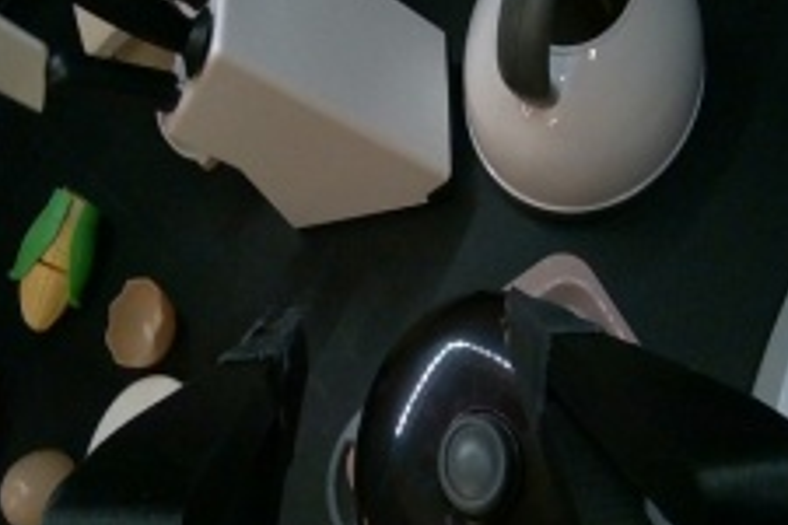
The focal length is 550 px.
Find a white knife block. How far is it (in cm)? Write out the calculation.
Position in the image: (323, 61)
Opposite edges: (216, 27), (446, 173)
Size in the image = √((446 − 216)² + (173 − 27)²) = 272 px
True size ≈ 12.6 cm
Distance from the camera = focal length × true size ÷ size in the image = 550 × 12.6 ÷ 272 = 25.5 cm
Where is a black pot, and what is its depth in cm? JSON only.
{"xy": [457, 498], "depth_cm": 19.2}
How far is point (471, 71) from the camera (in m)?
0.282
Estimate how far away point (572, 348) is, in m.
0.110
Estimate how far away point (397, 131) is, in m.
0.275
